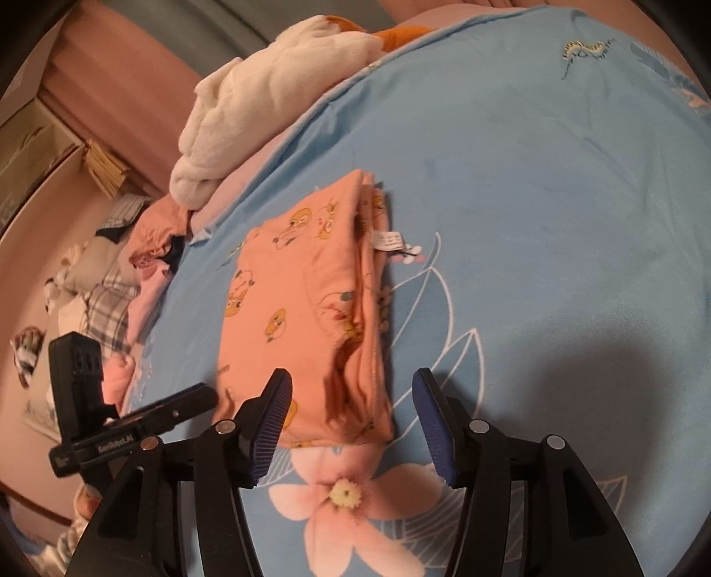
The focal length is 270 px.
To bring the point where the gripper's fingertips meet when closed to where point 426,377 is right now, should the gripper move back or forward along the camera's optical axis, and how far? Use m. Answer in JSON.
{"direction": "back", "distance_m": 0.024}

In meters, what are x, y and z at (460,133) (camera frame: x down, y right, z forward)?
(-0.165, 0.101, 0.211)

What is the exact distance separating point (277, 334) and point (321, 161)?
0.304 meters

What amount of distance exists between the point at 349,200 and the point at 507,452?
0.591ft

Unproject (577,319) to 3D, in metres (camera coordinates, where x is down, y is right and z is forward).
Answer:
(0.006, 0.098, 0.092)

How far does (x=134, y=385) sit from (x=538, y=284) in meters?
0.813

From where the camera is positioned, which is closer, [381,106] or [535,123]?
[535,123]

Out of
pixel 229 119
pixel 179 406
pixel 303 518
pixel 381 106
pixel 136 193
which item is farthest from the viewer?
pixel 136 193

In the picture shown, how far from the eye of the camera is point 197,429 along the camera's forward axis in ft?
0.755

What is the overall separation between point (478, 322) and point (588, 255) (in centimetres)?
7.1

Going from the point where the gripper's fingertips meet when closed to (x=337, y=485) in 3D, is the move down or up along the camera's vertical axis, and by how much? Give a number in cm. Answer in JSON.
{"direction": "down", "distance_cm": 5.7}

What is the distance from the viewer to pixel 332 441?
0.129 m

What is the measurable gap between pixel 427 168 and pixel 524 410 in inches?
8.10

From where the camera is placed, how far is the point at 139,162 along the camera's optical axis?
1.101m

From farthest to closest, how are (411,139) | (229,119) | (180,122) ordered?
1. (180,122)
2. (229,119)
3. (411,139)

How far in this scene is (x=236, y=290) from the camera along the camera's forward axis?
0.252 meters

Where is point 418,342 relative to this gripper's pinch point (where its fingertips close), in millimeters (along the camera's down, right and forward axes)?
(-17, 32, 11)

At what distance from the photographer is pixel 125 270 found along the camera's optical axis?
84.1 centimetres

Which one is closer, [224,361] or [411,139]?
[224,361]

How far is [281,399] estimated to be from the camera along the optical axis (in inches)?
4.03

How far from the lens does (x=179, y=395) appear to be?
0.539ft

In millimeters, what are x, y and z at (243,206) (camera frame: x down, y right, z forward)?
(-182, -202, 446)

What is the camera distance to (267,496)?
0.459ft

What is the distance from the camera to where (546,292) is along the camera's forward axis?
0.108 m

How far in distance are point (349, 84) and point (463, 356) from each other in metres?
0.416

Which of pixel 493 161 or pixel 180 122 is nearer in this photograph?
pixel 493 161

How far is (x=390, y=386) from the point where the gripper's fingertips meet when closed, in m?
0.020
